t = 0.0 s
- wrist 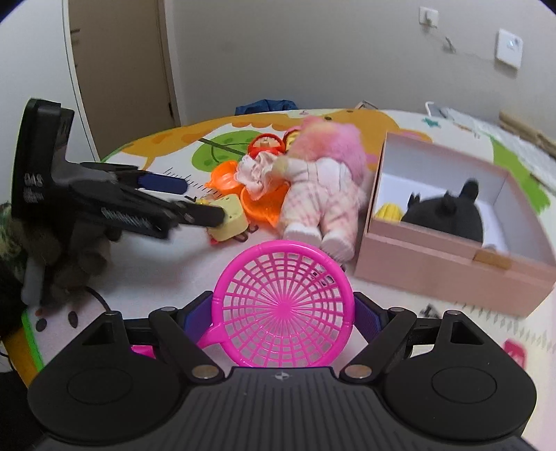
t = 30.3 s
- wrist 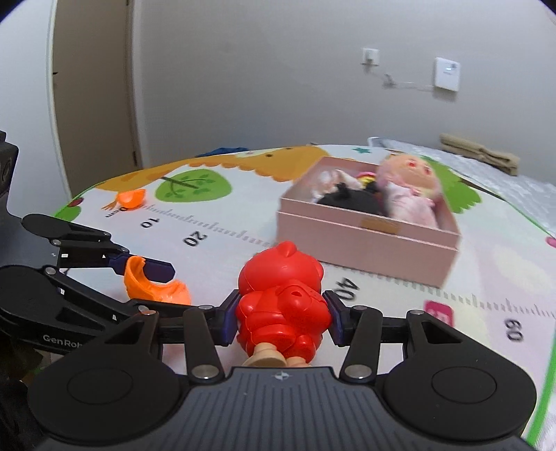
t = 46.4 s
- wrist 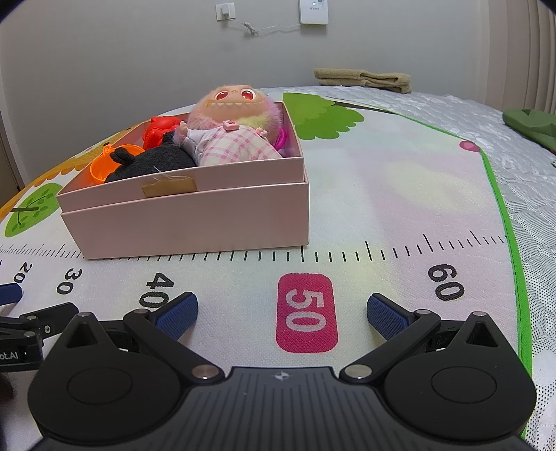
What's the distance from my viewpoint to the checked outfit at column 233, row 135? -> About 187 millimetres
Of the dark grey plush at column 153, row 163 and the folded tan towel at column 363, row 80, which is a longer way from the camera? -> The folded tan towel
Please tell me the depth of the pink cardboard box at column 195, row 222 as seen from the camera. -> About 164 millimetres
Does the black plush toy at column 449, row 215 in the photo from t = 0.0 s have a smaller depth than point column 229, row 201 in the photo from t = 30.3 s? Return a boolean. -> True
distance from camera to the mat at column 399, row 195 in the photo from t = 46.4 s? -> About 229 millimetres
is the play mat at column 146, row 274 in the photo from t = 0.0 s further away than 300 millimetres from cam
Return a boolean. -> False
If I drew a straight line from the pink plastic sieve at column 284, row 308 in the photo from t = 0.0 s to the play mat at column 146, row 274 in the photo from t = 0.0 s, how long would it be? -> About 158 millimetres
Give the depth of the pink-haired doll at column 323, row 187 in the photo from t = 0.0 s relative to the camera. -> About 228 millimetres
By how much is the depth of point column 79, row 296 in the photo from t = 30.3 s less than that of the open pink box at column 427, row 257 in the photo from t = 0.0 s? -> 68 millimetres
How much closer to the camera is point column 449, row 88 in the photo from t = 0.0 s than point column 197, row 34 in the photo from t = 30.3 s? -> 287 millimetres
